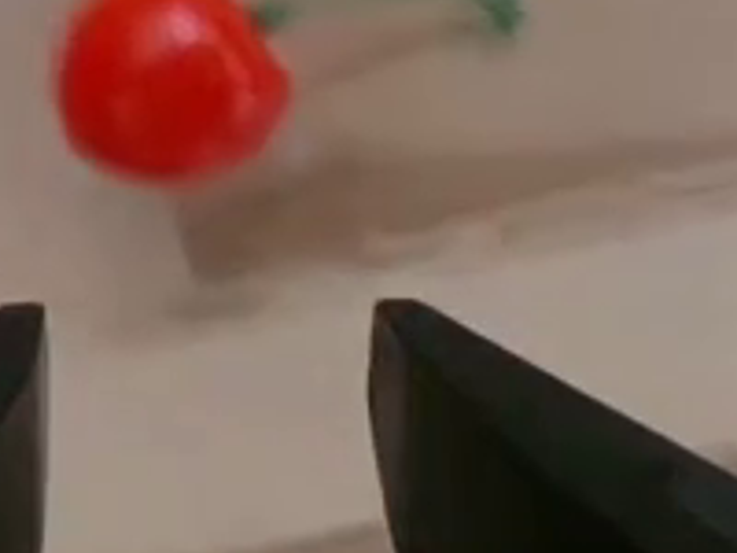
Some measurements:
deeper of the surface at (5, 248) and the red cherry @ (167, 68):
The surface at (5, 248).
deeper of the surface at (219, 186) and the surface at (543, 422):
The surface at (219, 186).
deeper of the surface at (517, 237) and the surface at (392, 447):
The surface at (517, 237).
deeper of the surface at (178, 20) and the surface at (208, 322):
The surface at (208, 322).
